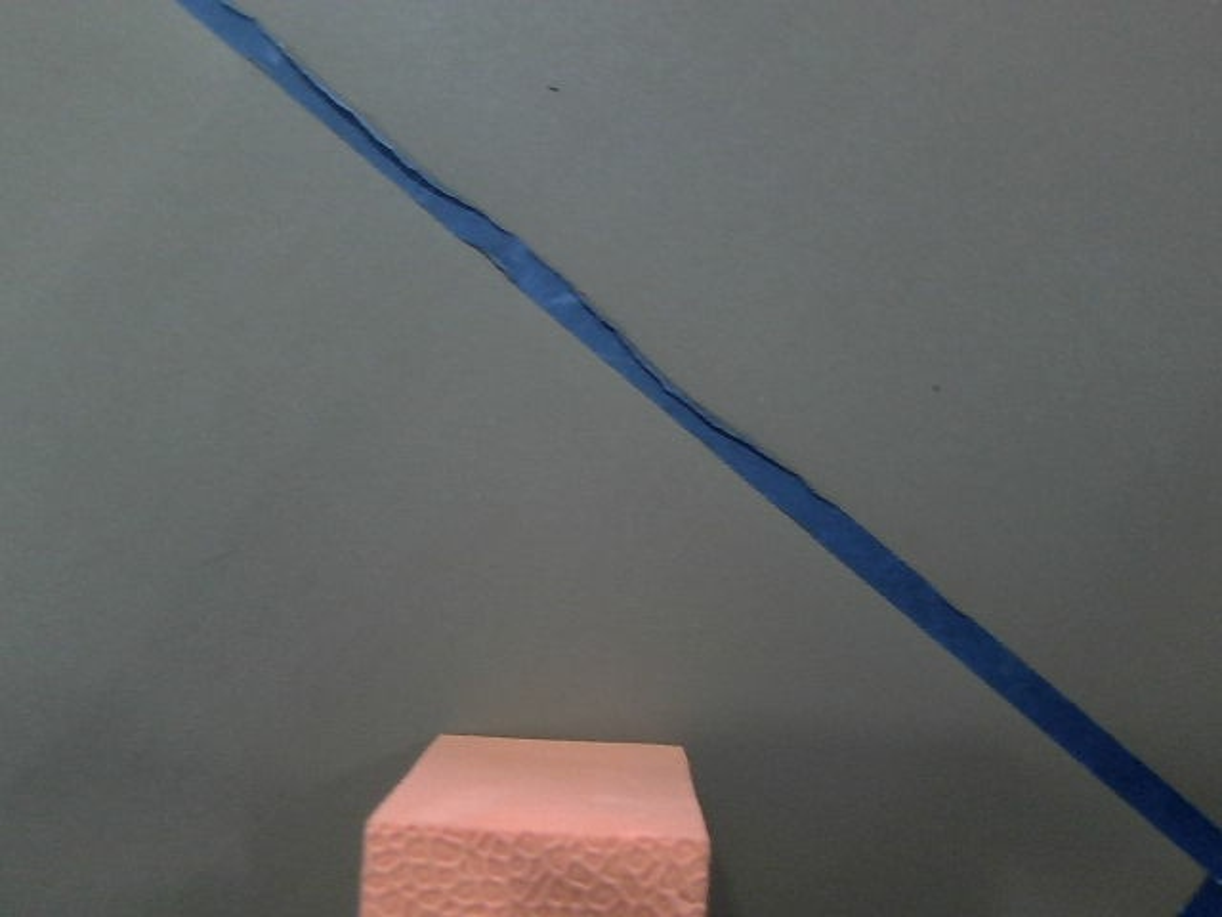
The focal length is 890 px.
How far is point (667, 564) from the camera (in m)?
0.218
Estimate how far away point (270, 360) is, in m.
0.221
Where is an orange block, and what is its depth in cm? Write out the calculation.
Pixel: (537, 831)
Endpoints: (367, 826), (705, 826)
Span in the image = 705 − 367 = 338 px
Actual span ≈ 5.8 cm
Depth = focal length × actual span / span in the image = 890 × 5.8 / 338 = 15.3 cm
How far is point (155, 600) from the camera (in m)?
0.217
